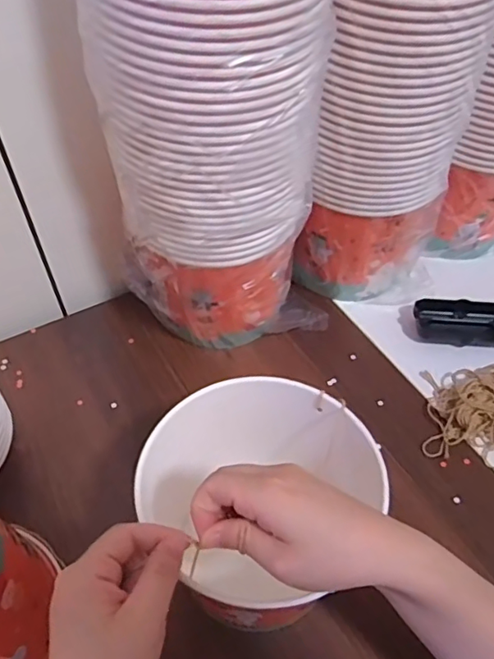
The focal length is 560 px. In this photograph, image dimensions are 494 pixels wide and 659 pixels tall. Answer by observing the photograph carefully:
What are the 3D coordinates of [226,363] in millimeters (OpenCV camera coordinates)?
(-21, 38, 593)

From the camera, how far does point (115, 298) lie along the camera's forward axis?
0.654 m

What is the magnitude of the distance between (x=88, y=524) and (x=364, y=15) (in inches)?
17.84

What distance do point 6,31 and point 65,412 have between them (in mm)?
320

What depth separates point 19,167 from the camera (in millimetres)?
524

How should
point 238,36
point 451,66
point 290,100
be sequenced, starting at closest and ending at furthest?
point 238,36, point 290,100, point 451,66

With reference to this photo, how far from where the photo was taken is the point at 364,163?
0.512 metres

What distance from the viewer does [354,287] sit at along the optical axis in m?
0.636

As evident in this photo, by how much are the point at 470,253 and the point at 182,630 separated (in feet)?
1.802

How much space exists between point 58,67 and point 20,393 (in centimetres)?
29.9

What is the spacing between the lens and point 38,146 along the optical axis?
20.58 inches

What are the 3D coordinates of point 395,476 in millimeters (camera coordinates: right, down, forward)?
(140, 139, 509)

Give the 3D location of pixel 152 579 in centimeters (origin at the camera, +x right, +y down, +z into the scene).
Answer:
(-4.9, 13.0, 27.7)

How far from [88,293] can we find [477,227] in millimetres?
462

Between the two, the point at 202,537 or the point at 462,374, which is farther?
the point at 462,374

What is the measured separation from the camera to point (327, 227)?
577 mm

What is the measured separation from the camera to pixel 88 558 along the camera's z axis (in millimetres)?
275

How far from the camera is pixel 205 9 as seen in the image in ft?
1.126

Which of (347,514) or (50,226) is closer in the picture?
(347,514)

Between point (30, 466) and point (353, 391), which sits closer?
point (30, 466)

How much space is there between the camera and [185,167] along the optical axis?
0.430 m

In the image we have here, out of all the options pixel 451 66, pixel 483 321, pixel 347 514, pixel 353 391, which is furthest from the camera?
pixel 483 321

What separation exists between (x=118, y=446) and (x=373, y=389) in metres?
0.264
